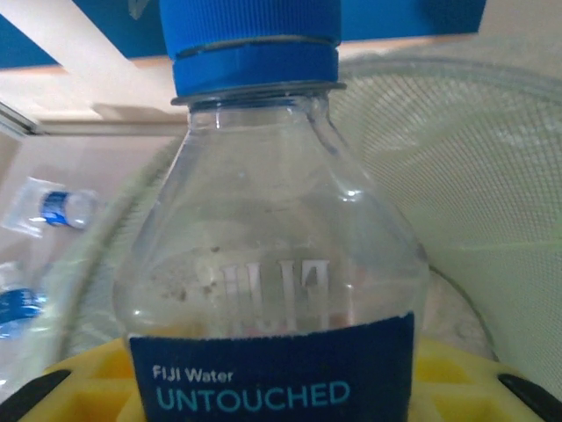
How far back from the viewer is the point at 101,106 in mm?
597

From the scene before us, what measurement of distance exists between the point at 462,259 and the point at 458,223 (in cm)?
7.0

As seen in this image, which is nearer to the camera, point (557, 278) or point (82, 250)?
point (82, 250)

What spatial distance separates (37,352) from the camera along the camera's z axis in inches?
5.84

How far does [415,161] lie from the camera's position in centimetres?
19.0

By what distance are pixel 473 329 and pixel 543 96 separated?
0.289 m

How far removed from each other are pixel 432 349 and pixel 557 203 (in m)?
0.131

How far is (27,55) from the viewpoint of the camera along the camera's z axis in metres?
0.497

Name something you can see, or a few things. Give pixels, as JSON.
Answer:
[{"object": "blue-capped bottle", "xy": [272, 290]}]

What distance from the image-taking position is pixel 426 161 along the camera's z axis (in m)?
0.187

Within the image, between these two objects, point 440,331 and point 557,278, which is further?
point 440,331

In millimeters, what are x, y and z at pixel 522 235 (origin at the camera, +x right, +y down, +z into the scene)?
(135, 13, 189)

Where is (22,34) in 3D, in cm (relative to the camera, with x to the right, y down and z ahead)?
(-34.0, -23.3, 45.3)

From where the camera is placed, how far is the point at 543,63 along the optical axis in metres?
0.123

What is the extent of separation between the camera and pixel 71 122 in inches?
26.18

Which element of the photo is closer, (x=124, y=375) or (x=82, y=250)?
(x=124, y=375)

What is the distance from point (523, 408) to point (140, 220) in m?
0.156

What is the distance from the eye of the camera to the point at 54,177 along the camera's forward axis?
2.014 feet
